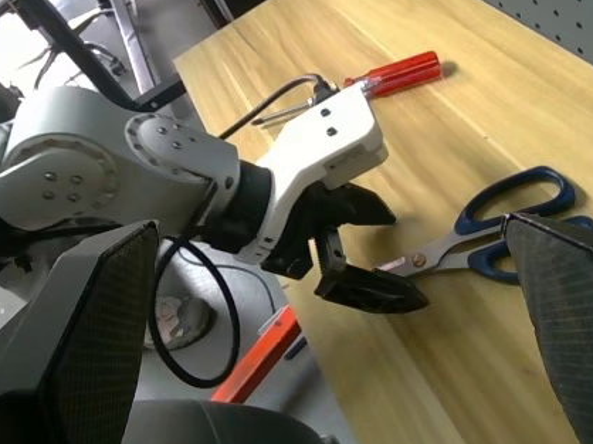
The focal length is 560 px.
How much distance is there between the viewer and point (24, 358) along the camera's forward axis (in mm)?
63

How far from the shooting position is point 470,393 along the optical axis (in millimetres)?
333

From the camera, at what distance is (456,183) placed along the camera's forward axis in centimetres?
41.4

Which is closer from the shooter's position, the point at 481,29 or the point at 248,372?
the point at 481,29

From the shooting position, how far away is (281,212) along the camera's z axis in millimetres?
313

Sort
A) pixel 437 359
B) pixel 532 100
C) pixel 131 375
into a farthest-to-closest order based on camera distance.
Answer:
pixel 532 100
pixel 437 359
pixel 131 375

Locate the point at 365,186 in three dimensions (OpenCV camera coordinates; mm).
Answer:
(54, -28, 446)

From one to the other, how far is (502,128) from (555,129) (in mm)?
36

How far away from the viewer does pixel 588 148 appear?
15.23 inches

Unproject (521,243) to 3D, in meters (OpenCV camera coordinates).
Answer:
(0.041, 0.004, 0.104)

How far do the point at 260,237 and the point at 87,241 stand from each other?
228 millimetres

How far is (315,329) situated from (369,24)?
326 millimetres

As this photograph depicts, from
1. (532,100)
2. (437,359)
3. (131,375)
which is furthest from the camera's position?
(532,100)

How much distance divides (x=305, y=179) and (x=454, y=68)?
0.239 metres

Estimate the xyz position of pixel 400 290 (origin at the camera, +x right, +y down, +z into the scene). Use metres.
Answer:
(0.065, 0.042, 0.356)

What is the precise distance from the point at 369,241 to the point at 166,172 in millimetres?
187

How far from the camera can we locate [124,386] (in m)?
0.084

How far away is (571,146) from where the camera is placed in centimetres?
39.3

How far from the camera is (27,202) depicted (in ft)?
0.870

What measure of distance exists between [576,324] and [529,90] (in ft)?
1.294

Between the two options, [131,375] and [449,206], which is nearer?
[131,375]

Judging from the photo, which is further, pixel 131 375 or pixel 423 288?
pixel 423 288

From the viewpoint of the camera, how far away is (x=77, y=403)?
0.222ft
